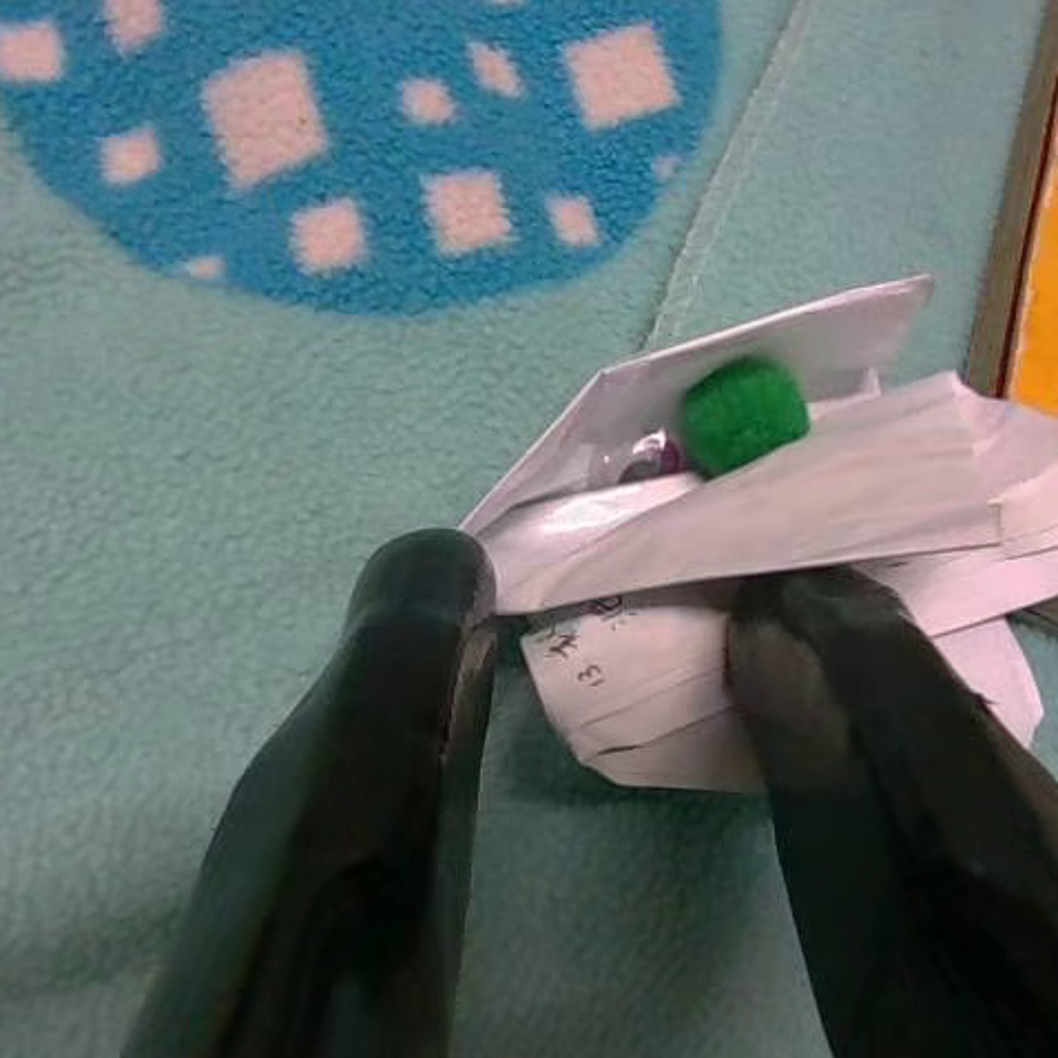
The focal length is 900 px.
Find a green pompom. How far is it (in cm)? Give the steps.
Position in the image: (744, 412)
Opposite edges: (683, 440), (797, 383)
Apparent size = sqrt((797 - 683)^2 + (440 - 383)^2) = 127 px
Actual size ≈ 1.7 cm
Depth = focal length * actual size / apparent size = 900 * 1.7 / 127 = 12.0 cm
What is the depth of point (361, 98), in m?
0.132
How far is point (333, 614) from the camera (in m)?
0.109
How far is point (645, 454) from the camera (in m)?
0.124
